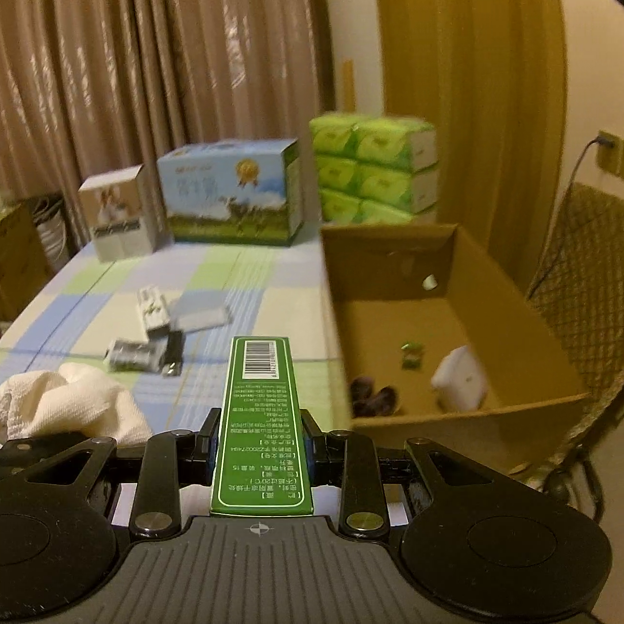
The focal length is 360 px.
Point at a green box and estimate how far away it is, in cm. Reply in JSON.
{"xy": [260, 472], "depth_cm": 9.2}
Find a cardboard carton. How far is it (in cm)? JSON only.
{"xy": [378, 268], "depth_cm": 50.6}
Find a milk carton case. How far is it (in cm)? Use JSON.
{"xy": [236, 192], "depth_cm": 67.2}
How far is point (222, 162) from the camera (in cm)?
63.9
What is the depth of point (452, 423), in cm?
21.9
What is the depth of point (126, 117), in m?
1.350
